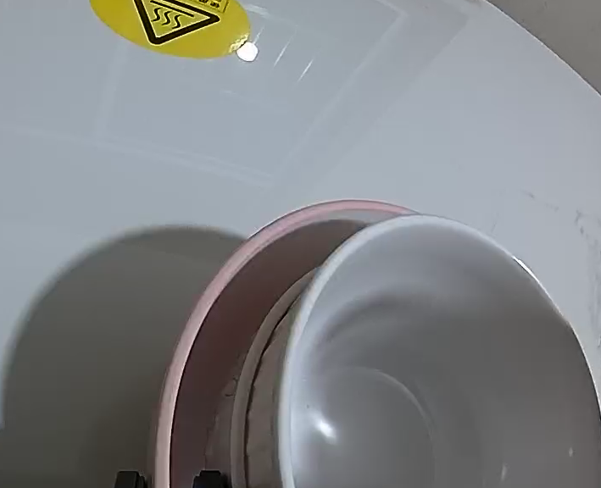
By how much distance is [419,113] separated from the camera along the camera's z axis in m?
0.353

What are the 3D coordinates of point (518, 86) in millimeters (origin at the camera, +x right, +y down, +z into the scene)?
(228, -168, 490)

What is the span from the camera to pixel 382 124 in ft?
1.059

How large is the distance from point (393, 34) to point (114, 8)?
225 mm

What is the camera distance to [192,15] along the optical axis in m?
0.292

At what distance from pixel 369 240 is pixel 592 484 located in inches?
4.02

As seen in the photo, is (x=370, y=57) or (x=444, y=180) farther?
(x=370, y=57)

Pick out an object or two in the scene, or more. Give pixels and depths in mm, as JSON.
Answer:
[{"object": "round white marble table", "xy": [27, 135], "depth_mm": 201}, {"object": "plain white bowl", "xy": [442, 407], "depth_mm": 169}, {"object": "yellow warning sticker", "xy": [171, 13], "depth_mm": 284}, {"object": "wide pink bowl", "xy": [222, 305], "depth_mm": 130}]

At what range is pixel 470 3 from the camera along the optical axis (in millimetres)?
554

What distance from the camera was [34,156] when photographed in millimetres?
197

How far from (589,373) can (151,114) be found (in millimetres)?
210

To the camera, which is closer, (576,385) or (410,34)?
(576,385)

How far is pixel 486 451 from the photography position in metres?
0.159

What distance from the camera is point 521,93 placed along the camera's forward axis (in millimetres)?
486

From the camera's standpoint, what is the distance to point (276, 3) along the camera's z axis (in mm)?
340

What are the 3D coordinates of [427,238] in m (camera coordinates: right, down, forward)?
(0.034, -0.002, 0.138)

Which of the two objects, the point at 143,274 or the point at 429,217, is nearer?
the point at 429,217

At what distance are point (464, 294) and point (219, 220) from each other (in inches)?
4.46
